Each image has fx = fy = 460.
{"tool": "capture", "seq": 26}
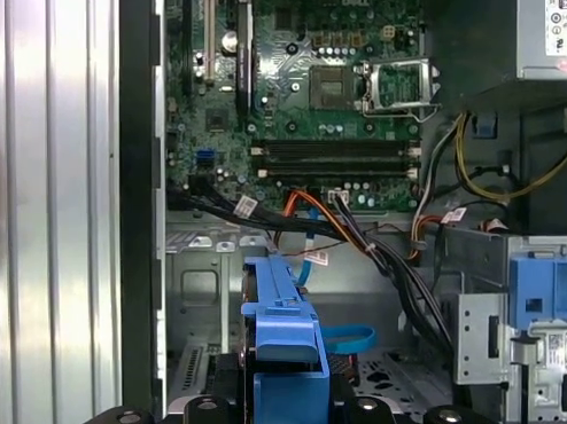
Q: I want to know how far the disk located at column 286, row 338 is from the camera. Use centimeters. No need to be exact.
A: 13
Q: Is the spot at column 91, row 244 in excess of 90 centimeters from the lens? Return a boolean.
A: false
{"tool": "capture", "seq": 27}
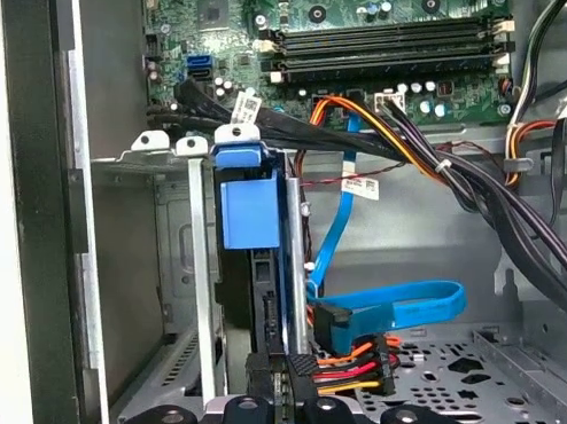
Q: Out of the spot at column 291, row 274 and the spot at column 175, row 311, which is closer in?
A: spot at column 291, row 274
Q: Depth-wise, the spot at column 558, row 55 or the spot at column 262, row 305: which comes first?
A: spot at column 262, row 305
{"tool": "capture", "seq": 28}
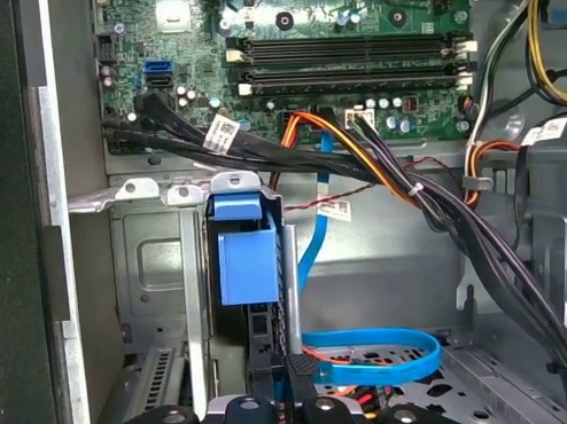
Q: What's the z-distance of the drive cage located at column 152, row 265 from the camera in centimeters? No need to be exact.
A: 31
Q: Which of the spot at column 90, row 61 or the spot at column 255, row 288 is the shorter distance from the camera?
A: spot at column 255, row 288
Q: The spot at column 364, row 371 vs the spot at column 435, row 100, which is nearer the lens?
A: spot at column 364, row 371
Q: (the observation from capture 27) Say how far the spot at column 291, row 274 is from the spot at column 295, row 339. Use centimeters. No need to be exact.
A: 3
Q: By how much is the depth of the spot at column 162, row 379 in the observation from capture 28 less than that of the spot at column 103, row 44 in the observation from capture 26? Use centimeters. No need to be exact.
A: 17
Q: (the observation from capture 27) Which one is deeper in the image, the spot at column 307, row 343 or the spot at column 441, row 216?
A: spot at column 441, row 216
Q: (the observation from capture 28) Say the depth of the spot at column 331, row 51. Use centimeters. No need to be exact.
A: 29
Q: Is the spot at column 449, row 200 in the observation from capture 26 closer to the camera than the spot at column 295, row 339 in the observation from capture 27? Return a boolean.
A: false
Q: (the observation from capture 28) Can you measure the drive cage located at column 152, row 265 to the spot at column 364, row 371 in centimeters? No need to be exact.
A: 19
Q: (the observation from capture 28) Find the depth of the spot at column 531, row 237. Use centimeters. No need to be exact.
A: 27
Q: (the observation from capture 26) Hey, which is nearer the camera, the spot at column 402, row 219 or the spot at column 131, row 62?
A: spot at column 131, row 62
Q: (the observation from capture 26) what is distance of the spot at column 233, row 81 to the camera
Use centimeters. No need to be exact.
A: 43
